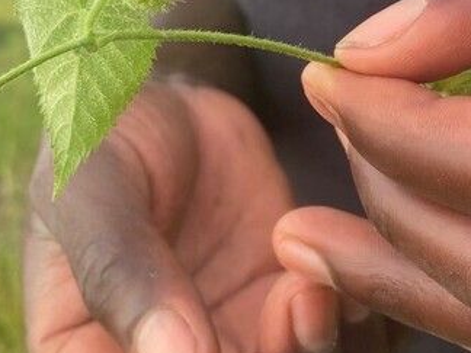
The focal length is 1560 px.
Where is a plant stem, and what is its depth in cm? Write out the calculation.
Pixel: (220, 38)
Edge pixels: (101, 35), (339, 64)
Apparent size = √((339 − 101)² + (64 − 35)²) = 240 px
True size ≈ 5.1 cm
Distance = focal length × true size ÷ apparent size = 1560 × 5.1 ÷ 240 = 33.1 cm
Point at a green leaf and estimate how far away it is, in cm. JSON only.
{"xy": [82, 70], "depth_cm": 32.7}
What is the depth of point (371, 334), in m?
0.487
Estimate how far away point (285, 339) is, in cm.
45.2
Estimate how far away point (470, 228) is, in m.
0.360
